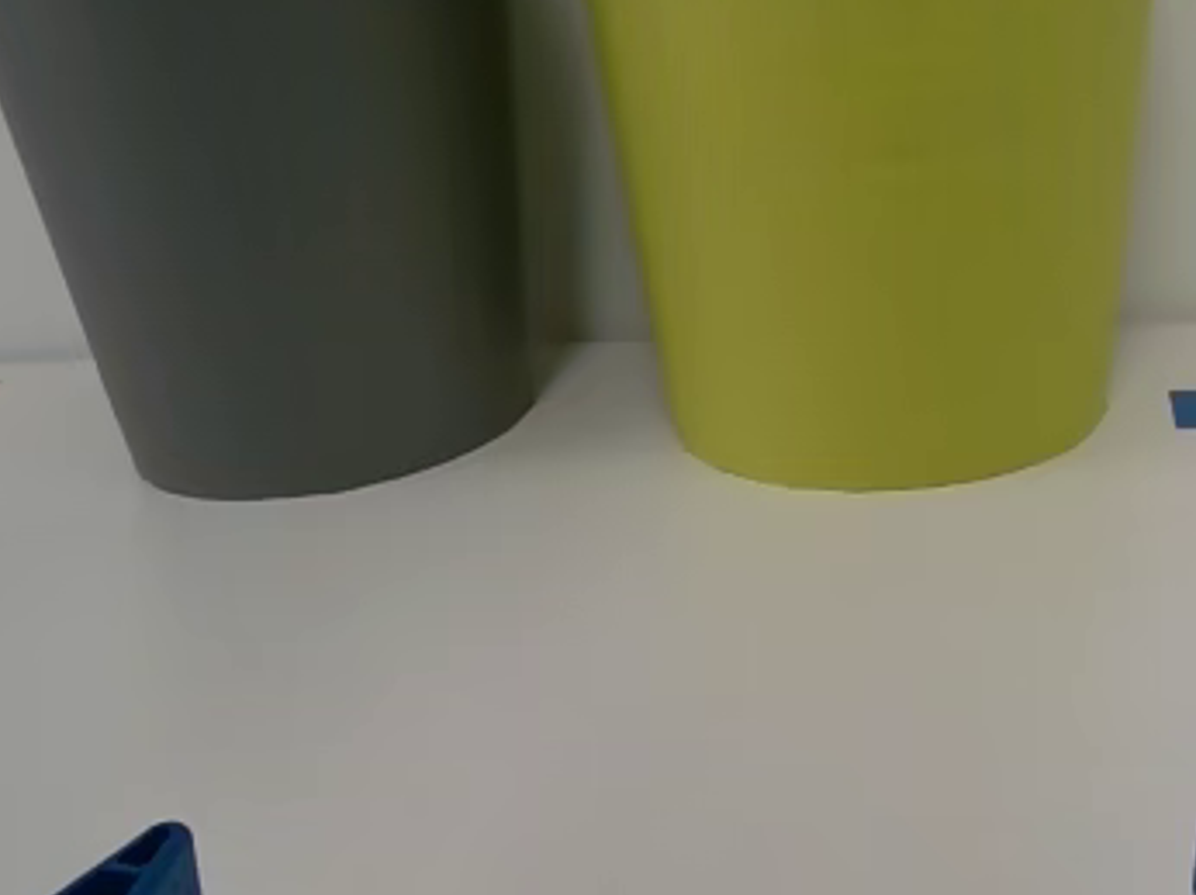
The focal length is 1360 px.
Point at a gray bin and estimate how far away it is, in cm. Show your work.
Position in the image: (257, 101)
Edge pixels: (16, 144), (509, 121)
Size in the image = √((509 - 16)² + (144 - 121)²) = 494 px
Physical size ≈ 16.4 cm
Depth = focal length × physical size / size in the image = 1360 × 16.4 / 494 = 45.1 cm
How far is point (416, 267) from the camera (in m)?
0.47
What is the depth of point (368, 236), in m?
0.45
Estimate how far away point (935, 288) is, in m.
0.41
